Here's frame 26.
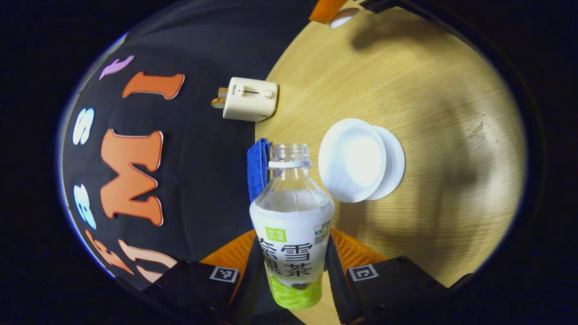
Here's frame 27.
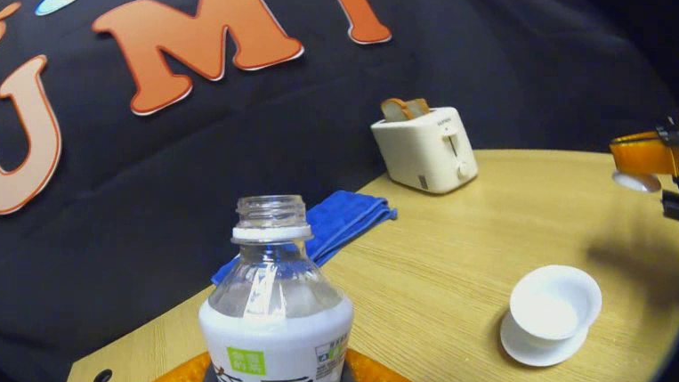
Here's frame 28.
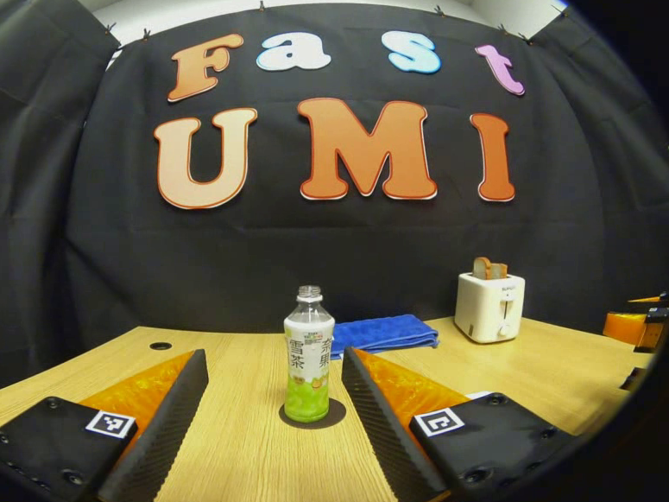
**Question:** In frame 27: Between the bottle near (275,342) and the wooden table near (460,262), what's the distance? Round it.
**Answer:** About 28 centimetres.

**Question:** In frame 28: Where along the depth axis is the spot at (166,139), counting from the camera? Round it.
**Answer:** It's roughly 62 centimetres from the lens.

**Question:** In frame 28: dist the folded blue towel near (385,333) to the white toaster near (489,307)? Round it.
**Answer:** About 25 centimetres apart.

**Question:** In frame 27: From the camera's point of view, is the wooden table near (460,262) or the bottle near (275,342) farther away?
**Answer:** The wooden table is more distant.

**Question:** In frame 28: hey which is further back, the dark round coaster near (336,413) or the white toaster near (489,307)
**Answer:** The white toaster is farther.

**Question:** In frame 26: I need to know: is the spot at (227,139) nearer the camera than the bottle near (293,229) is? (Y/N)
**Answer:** N

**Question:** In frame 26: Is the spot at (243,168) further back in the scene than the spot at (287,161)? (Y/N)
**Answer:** Y

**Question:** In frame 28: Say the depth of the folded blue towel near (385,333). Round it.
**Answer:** Looks like 62 centimetres.

